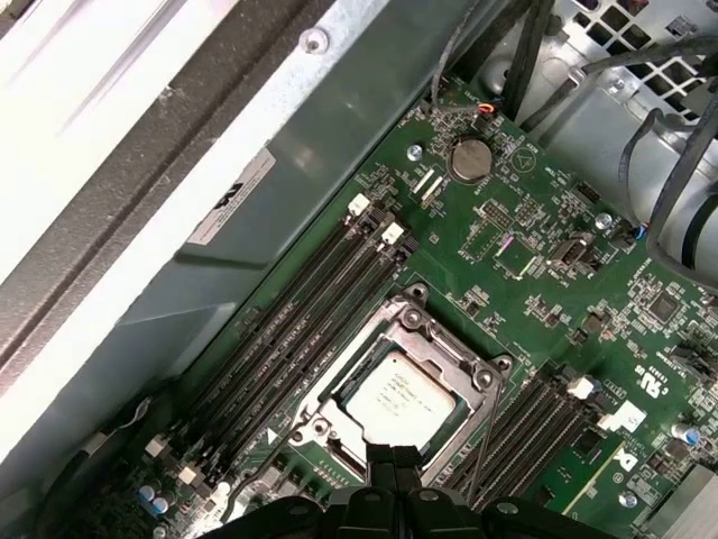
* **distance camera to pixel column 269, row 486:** 215mm
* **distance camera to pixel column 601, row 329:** 222mm
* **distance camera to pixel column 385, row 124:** 215mm
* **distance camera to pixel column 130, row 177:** 71mm
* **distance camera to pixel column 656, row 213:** 187mm
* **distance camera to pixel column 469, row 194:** 222mm
